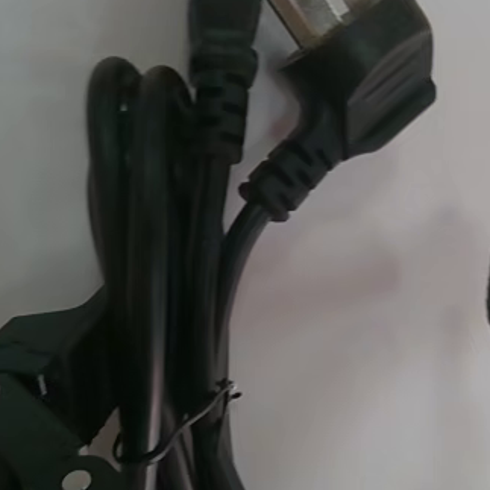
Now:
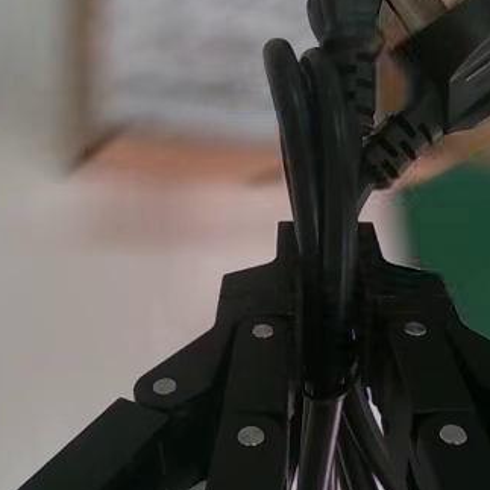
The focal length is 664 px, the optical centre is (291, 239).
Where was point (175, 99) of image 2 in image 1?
out of view
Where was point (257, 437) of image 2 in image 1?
on the gripper
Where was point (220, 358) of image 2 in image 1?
on the gripper
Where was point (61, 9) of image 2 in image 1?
out of view
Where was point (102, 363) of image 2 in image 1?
out of view
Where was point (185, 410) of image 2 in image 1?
on the gripper
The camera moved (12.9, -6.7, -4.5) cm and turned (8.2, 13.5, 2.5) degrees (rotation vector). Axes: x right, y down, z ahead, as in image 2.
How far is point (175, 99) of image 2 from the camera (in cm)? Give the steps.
Same point in image 1: out of view, so can't triangulate
Estimated depth ≈ 28.0 cm
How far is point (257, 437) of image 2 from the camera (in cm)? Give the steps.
Same point in image 1: it moves with the camera, so can't triangulate
Estimated depth ≈ 8.7 cm
